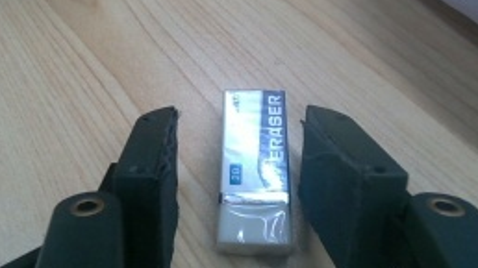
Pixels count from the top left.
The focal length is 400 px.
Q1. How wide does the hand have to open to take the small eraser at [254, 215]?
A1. 1.7 cm.

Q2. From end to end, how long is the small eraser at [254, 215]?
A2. 4.3 cm.

